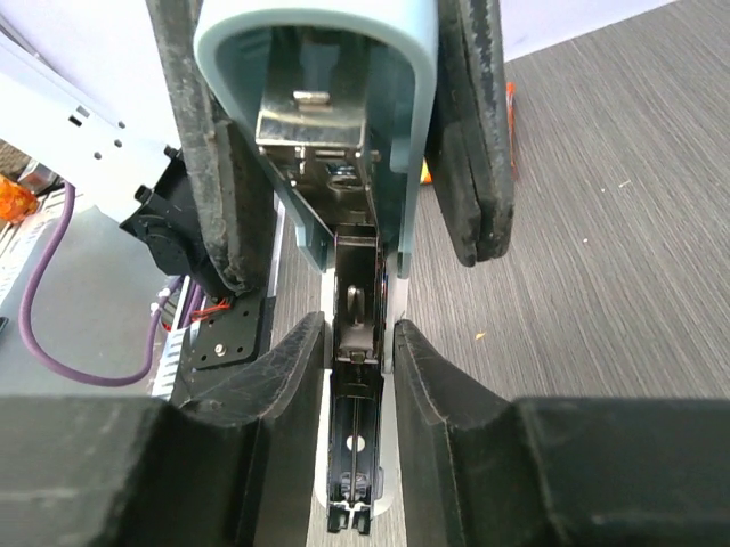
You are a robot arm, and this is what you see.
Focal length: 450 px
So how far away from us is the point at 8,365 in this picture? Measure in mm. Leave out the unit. 548
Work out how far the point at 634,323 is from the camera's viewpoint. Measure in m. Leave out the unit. 0.306
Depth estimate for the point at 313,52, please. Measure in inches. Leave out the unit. 2.5
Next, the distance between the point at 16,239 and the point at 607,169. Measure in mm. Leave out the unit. 870
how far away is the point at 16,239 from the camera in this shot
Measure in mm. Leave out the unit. 738
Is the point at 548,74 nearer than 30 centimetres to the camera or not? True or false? False.
